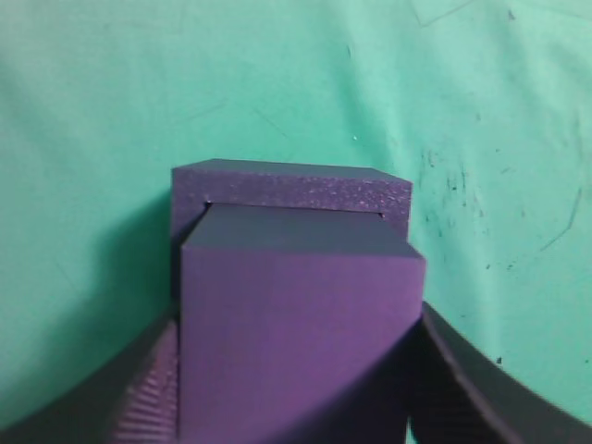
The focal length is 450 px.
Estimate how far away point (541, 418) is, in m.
0.07
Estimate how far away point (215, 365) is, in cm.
10.0
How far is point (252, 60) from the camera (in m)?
0.22
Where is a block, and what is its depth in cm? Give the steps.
Pixel: (301, 296)
Opposite edges: (181, 323), (410, 327)
Apparent size = √((410 − 181)² + (327 − 323)²) = 229 px
Real size ≈ 5.1 cm
Depth = focal length × real size / apparent size = 450 × 5.1 / 229 = 10.0 cm
